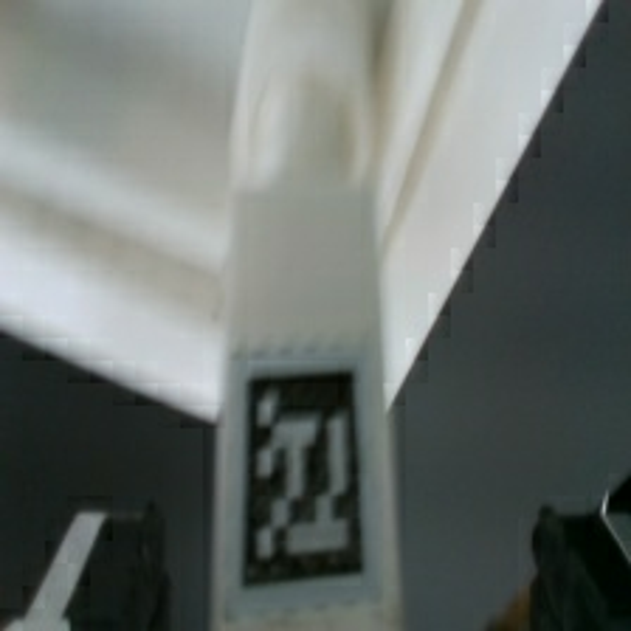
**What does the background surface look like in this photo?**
A plain dark grey surface

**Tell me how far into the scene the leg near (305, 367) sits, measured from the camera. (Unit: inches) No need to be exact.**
3 inches.

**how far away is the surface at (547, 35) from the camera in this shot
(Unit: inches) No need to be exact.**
4 inches.

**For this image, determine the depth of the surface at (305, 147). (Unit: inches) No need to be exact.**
4 inches.

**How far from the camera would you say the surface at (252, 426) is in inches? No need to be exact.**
3 inches.

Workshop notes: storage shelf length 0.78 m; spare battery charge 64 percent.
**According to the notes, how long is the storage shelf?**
The storage shelf is 0.78 m long.

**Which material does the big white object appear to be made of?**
It appears to be made of smooth white plastic.

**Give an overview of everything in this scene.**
A white object with a long, post-like part extends from the top of the view toward the bottom, with a black-and-white patterned marker on the post. Wide white panels angle away on both sides of it against a dark grey background. Dark parts, probably the gripper's, show at the lower left and right edges.

